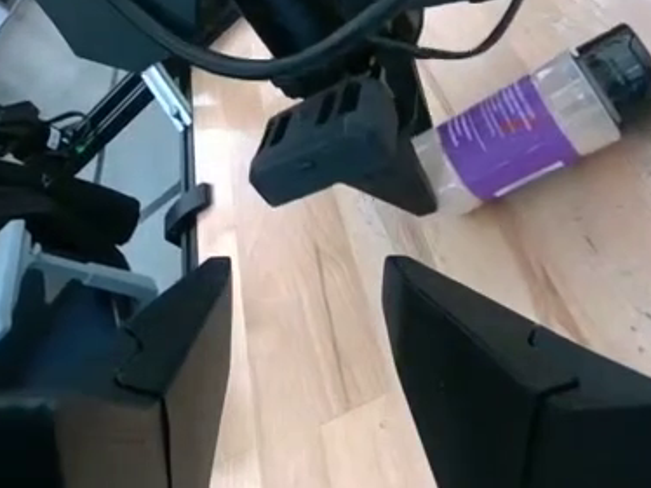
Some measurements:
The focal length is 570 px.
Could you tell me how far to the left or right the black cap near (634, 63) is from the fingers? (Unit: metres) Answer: 0.149 right
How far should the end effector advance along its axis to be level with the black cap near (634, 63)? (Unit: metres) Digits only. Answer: 0.140
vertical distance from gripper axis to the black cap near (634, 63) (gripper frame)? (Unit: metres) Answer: 0.020 up
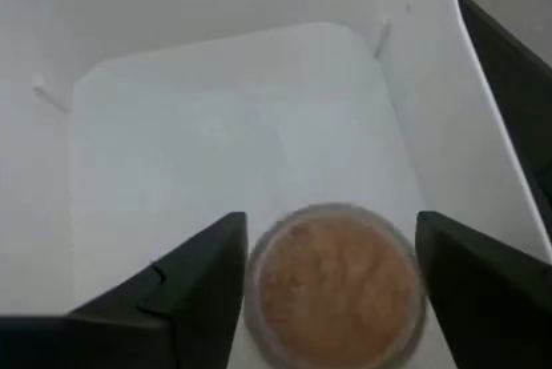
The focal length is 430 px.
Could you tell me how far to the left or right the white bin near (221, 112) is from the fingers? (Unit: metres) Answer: 0.036 left
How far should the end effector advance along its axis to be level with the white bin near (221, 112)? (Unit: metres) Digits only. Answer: 0.060
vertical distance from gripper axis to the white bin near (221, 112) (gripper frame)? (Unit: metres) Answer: 0.014 up
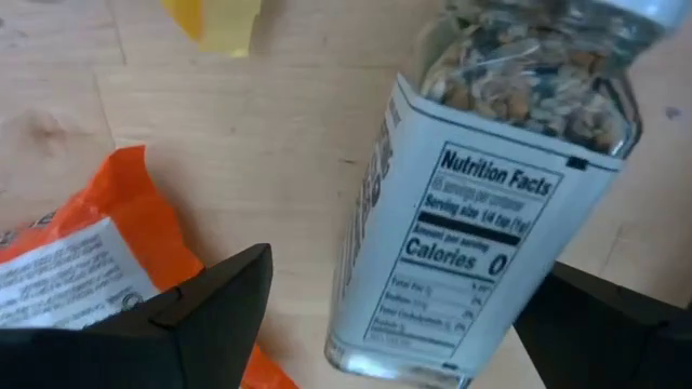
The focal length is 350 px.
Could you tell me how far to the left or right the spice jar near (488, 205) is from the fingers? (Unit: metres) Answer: 0.018 right
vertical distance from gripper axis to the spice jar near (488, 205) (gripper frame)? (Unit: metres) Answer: 0.030 up
